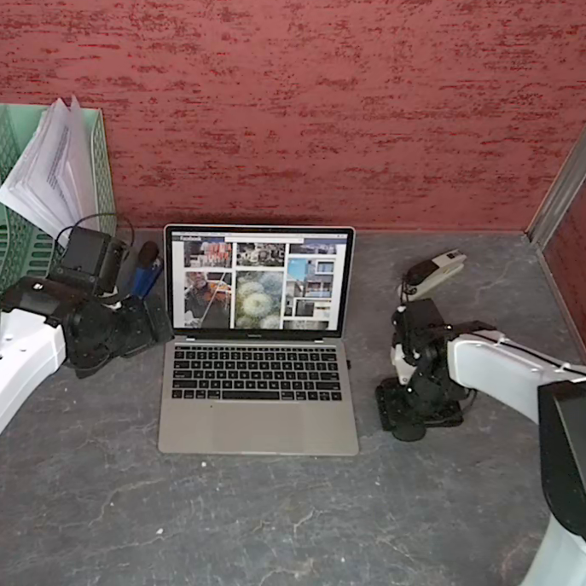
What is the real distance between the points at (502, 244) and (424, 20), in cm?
50.5
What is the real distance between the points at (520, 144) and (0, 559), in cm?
108.3
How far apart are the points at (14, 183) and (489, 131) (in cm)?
80.9
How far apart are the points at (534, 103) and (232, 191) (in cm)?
54.3
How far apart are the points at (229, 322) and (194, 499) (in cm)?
29.7
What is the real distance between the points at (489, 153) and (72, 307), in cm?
87.5
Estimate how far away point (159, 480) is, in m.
0.91
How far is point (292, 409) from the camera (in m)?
0.98
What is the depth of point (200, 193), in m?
1.20
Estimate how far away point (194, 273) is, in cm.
100.7
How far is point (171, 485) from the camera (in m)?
0.91
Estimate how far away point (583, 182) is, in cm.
113.2
